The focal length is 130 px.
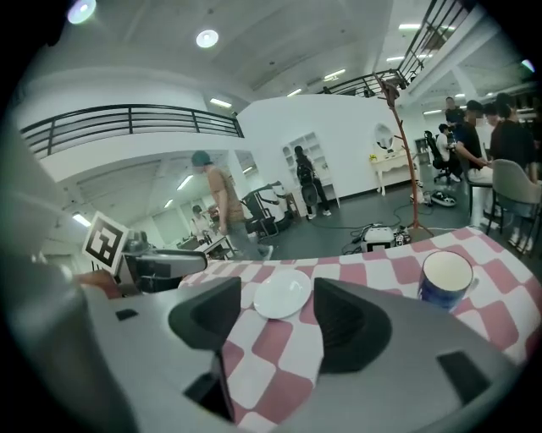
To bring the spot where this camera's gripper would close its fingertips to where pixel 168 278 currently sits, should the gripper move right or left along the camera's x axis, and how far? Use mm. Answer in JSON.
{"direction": "left", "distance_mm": 155}

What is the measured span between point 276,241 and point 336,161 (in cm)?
238.1

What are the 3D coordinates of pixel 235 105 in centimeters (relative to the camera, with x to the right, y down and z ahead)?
(-191.6, -527.7, 483.2)

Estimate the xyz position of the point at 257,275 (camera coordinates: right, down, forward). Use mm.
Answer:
(-66, 209, 420)

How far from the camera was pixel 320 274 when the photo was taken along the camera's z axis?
31.6 centimetres

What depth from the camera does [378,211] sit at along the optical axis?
6.155 feet

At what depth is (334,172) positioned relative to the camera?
2952 millimetres

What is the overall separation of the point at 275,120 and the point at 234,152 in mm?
1448

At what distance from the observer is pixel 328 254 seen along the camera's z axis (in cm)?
148.8

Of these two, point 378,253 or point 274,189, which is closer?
point 378,253

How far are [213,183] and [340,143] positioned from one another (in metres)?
2.986

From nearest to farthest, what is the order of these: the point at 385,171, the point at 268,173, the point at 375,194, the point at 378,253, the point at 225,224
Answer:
the point at 378,253, the point at 225,224, the point at 385,171, the point at 375,194, the point at 268,173

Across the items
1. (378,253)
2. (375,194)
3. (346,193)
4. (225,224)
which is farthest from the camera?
(346,193)

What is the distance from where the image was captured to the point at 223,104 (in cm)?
451.0

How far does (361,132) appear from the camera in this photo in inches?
93.12

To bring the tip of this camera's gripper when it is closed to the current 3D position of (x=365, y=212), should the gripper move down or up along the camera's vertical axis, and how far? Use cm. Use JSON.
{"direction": "up", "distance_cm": 10.6}

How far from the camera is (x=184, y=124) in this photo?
223.1 centimetres

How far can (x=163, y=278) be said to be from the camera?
14.2 cm

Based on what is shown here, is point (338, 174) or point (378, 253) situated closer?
point (378, 253)

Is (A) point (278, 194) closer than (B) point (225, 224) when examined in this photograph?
No

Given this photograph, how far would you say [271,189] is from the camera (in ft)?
9.376

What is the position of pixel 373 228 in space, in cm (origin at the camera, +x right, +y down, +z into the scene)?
(104.6, 14.1, 117.1)

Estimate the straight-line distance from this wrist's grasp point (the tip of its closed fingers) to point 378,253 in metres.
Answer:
0.337

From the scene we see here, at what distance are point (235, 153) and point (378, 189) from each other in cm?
379.7

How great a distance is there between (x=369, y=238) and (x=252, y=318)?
1.309m

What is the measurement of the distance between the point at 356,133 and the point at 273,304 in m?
3.599

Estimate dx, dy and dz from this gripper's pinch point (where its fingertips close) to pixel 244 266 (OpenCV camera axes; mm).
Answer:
(-125, 161, 398)
